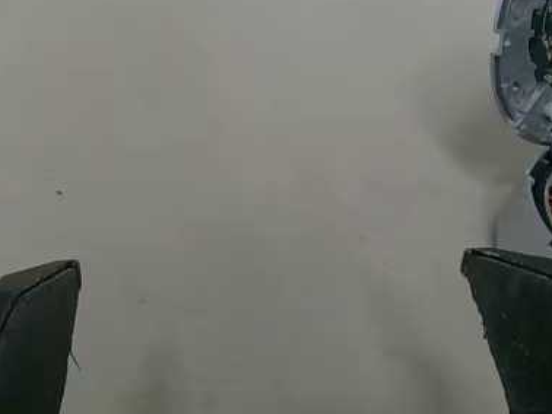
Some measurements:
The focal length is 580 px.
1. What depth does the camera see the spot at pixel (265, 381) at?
14.0 cm
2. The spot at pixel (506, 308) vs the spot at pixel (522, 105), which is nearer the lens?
the spot at pixel (506, 308)
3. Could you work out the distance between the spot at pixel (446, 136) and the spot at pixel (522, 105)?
4.2 cm
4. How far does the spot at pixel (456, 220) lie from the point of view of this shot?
19.8 cm
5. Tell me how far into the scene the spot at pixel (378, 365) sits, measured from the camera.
14.7 cm
